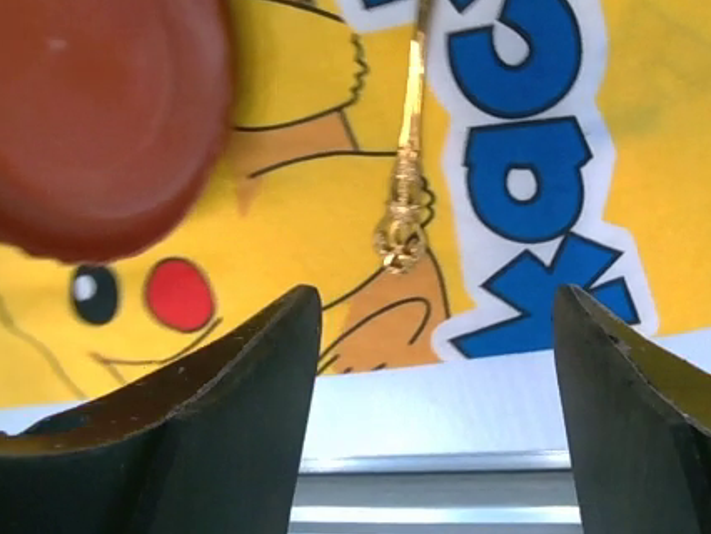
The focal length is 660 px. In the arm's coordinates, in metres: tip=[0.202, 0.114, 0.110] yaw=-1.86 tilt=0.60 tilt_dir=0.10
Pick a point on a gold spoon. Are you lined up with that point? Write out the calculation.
Gold spoon: pixel (416, 50)
Where the gripper would land if it went straight down: (501, 183)
Gap right in the image: about -0.030 m
Gap up in the image: about 0.045 m
Image right, in the arm's axes = (cos(yaw), sin(yaw)) = (cos(-1.86), sin(-1.86)) = (-0.285, -0.958)
Image up, in the arm's axes = (-sin(yaw), cos(yaw)) = (0.958, -0.285)
Move = gap right * image right + gap up * image up = -0.030 * (-0.285, -0.958) + 0.045 * (0.958, -0.285) = (0.052, 0.016) m
New position = tip + move = (0.202, 0.114) + (0.052, 0.016) = (0.254, 0.130) m
Distance to move = sqrt(0.052^2 + 0.016^2) = 0.054 m
Lined up (within 0.02 m)? 0.054 >= 0.02, so no
